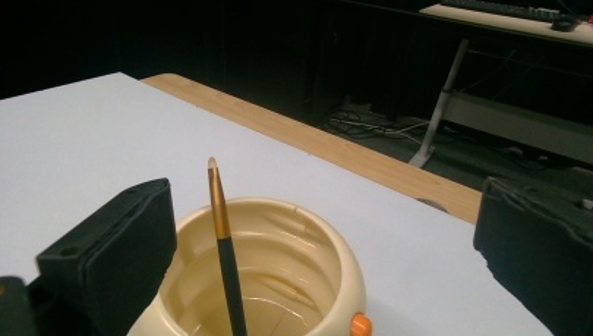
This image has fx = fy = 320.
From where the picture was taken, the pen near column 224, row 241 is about 15.6 cm away.
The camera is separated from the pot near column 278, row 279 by 21.1 cm.
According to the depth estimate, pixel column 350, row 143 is 47.5 cm from the camera.
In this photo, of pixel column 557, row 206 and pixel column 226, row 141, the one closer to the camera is pixel column 557, row 206.
